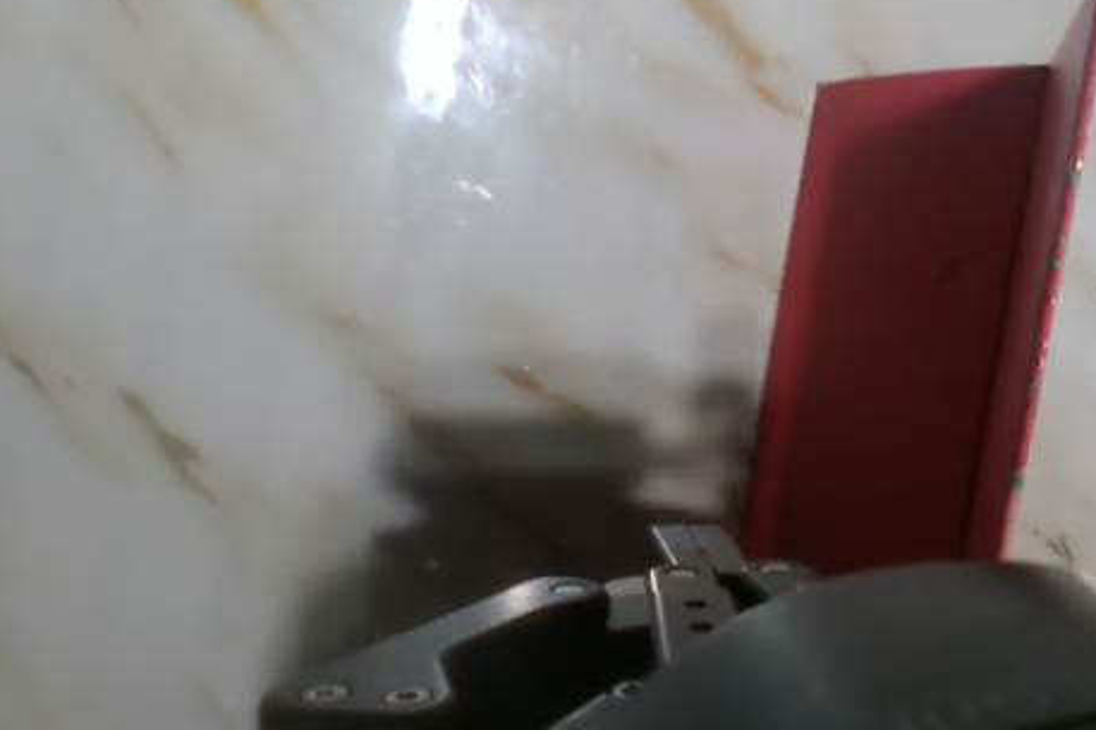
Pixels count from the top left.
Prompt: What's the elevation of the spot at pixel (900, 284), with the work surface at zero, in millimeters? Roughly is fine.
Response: 59

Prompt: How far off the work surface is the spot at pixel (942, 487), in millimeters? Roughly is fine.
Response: 90

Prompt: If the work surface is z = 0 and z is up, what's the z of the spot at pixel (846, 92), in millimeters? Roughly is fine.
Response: 17

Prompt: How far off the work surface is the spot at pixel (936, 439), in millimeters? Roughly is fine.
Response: 85

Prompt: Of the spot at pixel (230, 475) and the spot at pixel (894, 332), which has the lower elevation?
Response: spot at pixel (230, 475)

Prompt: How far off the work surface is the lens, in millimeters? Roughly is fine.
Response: 420

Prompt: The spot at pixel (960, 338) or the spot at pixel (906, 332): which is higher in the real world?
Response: spot at pixel (960, 338)

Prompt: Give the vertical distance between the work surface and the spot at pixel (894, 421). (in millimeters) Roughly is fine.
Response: 67

